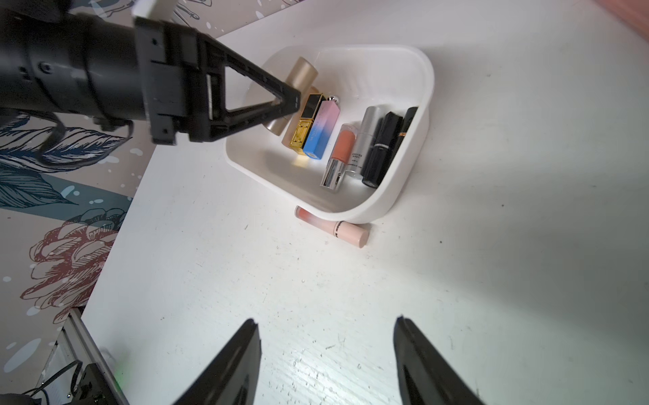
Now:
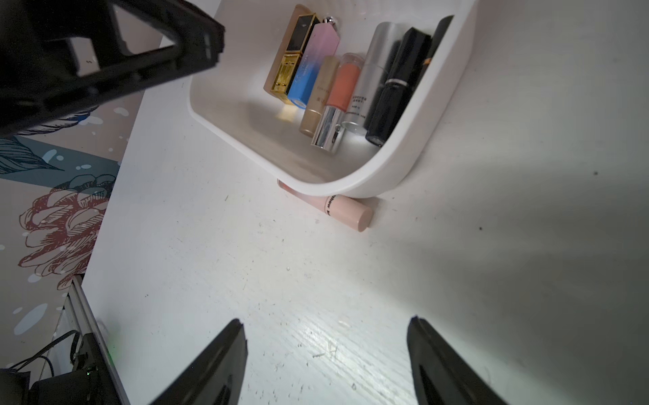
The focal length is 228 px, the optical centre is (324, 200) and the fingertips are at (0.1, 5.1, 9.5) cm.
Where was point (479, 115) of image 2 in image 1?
[436, 168]
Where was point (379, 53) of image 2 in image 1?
[369, 125]
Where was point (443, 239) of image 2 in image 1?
[418, 251]
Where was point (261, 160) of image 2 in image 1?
[287, 194]
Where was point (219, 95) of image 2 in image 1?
[245, 145]
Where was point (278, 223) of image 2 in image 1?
[294, 245]
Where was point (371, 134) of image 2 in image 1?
[365, 179]
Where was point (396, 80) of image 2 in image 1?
[381, 144]
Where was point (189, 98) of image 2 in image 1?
[225, 146]
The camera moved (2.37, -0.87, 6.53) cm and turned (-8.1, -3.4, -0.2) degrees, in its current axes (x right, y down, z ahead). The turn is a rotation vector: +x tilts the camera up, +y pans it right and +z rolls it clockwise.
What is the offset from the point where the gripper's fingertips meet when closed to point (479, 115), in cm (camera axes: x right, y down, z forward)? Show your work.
Match in image 1: (436, 168)
Lens distortion: small
With the camera's turn undone = (436, 168) rotated by (8.1, 3.4, 0.2) degrees = (457, 133)
Parallax in x = 457 - 479 = -22 px
Pixels from centre = 457 - 324 = 133 px
Depth = (focal length * move right - pixels from centre * move ahead) / parallax = (228 * 2.37 - 133 * 6.53) / (-22) = (540.36 - 868.49) / (-22) = -328.13 / (-22) = 14.9 cm
Right of the camera ~ 10.1 cm
Down from the camera ~ -5.2 cm
From the fingertips = (right, down, depth) - fingertips = (10.1, -5.2, 14.9) - (0.1, 5.1, 9.5) = (10.0, -10.3, 5.4) cm
Would closing now pinch that exact spot? no
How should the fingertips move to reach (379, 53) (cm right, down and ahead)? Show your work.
Match in image 1: (369, 125)
Lens distortion: small
With the camera's turn undone = (369, 125) rotated by (8.1, 3.4, 0.2) degrees = (387, 86)
Parallax in y = 86 - 53 = 33 px
Pixels from centre = 86 - 200 = -114 px
Depth = (focal length * move down - pixels from centre * move ahead) / parallax = (228 * (-0.87) - (-114) * 6.53) / 33 = (-198.36 - (-744.42)) / 33 = 546.06 / 33 = 16.5 cm
Right of the camera ~ 4.0 cm
Down from the camera ~ -10.0 cm
From the fingertips = (right, down, depth) - fingertips = (4.0, -10.0, 16.5) - (0.1, 5.1, 9.5) = (3.9, -15.1, 7.0) cm
Would closing now pinch that exact spot? no
